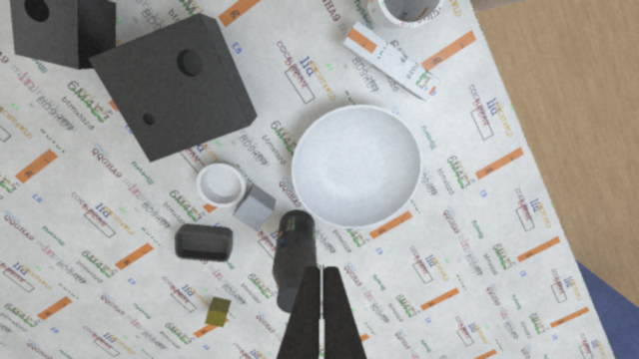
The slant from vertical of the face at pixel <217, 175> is 90°.
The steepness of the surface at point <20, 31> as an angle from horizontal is 0°.
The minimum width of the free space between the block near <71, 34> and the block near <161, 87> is 5 millimeters.
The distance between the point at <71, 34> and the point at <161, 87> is 76 millimeters.
